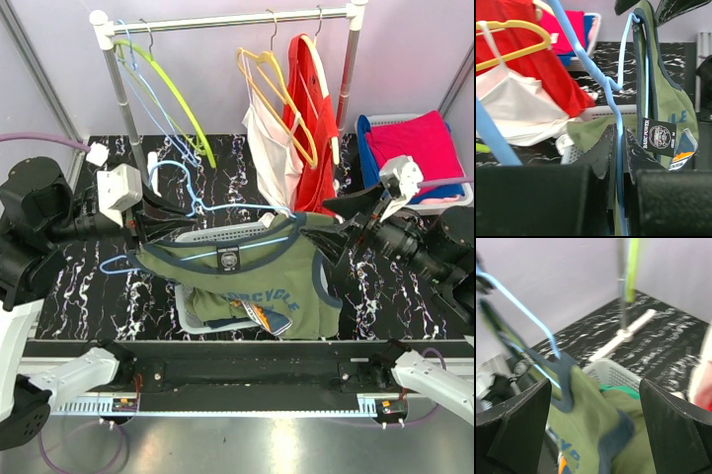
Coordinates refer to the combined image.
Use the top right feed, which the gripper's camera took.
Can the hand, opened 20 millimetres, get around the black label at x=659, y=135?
Nope
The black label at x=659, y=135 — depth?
24.4 centimetres
